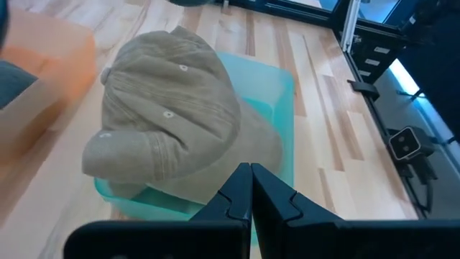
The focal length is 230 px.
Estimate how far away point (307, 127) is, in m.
0.396
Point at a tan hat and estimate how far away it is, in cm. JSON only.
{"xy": [182, 130], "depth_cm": 20.1}
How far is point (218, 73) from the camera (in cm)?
25.1
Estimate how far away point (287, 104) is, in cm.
34.6
